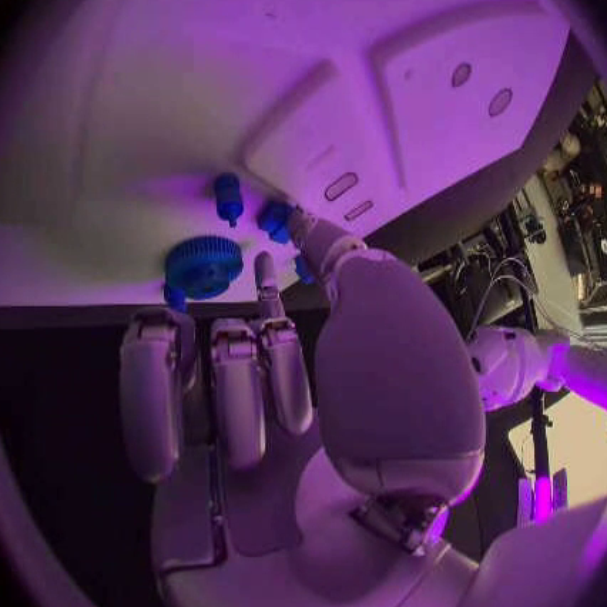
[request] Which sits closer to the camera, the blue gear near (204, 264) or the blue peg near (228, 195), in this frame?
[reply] The blue peg, it seems.
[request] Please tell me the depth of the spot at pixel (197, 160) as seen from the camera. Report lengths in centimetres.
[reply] Roughly 7.1 centimetres from the viewpoint.
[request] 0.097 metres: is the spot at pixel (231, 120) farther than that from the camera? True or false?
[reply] false
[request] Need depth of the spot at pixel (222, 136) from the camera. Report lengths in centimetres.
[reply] Estimated at 6.7 centimetres.
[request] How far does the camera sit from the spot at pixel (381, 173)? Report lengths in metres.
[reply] Somewhere near 0.112 metres.
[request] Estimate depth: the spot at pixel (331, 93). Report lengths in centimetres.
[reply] Around 5.9 centimetres.
